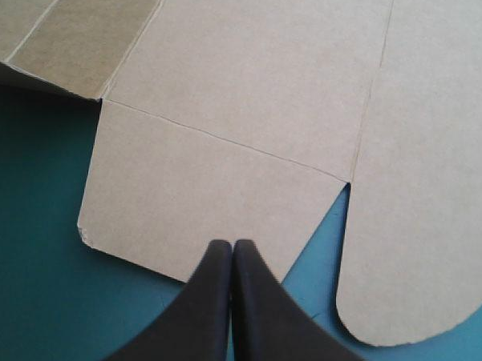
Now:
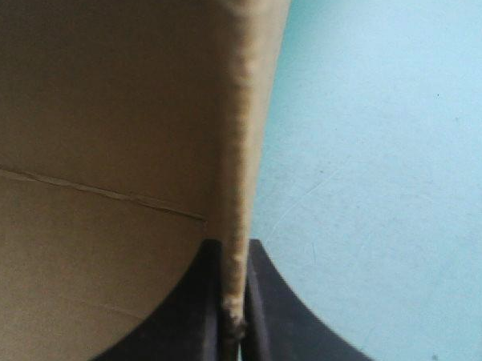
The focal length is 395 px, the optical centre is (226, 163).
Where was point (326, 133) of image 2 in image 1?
out of view
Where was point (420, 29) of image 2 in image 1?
out of view
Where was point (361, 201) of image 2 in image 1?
out of view
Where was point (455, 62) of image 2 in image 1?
out of view
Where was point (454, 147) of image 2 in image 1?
out of view
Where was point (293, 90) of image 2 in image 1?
out of view
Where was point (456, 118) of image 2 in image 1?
out of view
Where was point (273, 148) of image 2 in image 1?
out of view
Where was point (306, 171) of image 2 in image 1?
out of view
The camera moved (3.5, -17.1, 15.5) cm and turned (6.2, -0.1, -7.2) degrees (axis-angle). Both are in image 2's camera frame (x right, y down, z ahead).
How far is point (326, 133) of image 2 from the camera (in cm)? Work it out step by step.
Same point in image 1: out of view, so can't triangulate
Depth ~ 27.1 cm
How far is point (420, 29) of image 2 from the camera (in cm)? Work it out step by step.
Same point in image 1: out of view, so can't triangulate
Depth ~ 33.5 cm
